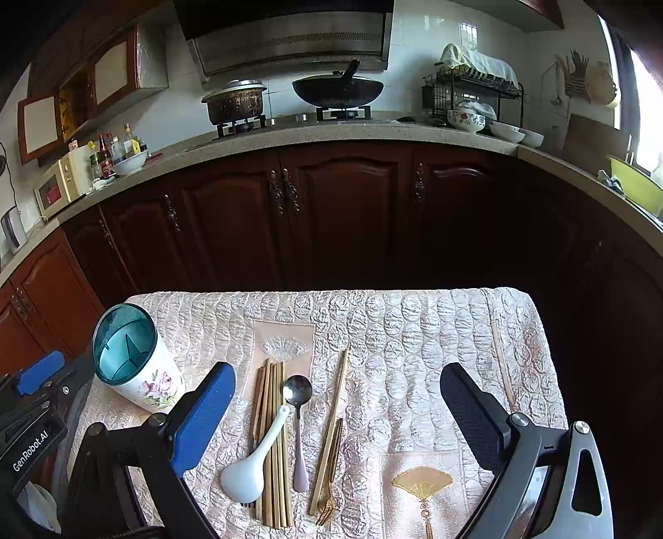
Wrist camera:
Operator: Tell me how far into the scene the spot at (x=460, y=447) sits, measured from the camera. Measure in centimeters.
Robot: Around 25.1 centimeters.
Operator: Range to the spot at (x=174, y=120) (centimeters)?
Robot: Around 93.8 centimeters.
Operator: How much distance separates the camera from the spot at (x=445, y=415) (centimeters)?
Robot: Around 29.4 centimeters.
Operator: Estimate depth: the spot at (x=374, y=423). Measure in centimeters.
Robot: Around 29.8 centimeters.
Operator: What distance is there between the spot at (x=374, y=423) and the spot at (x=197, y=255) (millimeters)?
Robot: Around 882 millimeters.
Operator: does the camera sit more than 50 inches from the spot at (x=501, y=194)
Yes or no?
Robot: No.
